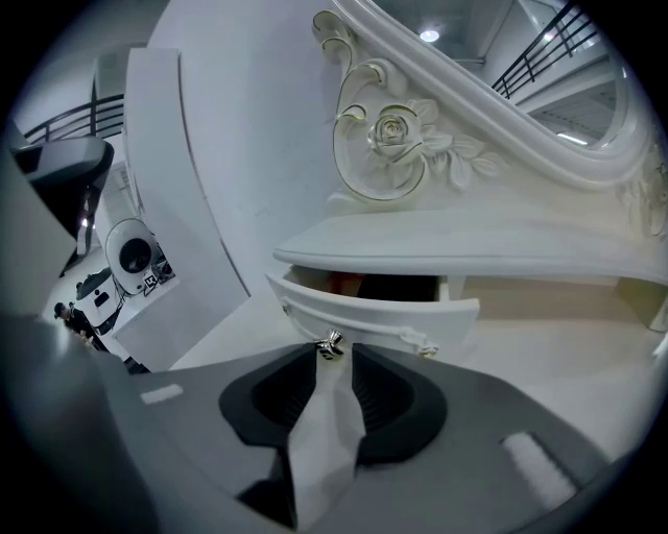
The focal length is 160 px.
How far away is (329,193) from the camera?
0.28m

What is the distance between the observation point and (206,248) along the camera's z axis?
563mm

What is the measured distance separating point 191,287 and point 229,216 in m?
0.34

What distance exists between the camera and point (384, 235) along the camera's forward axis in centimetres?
13.5

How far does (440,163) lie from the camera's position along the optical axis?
0.14 meters

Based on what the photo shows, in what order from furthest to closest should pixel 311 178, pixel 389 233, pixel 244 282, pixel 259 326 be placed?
pixel 244 282, pixel 311 178, pixel 259 326, pixel 389 233

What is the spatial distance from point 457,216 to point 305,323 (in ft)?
0.62

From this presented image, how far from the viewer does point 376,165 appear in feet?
0.57

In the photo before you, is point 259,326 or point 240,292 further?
point 240,292

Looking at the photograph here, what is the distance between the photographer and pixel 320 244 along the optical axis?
0.15 metres

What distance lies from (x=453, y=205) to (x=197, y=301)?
2.804 ft

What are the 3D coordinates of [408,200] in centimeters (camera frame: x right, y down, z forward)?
(9.4, -8.2, 17.8)

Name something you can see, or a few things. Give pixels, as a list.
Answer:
- silver knob (331,346)

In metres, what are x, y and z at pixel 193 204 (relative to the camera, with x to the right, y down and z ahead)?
(-0.573, -0.251, 0.493)

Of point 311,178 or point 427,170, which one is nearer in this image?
point 427,170

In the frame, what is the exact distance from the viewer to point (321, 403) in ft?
0.34

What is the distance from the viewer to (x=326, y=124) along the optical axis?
21.5 centimetres

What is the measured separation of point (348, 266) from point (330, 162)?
231 millimetres
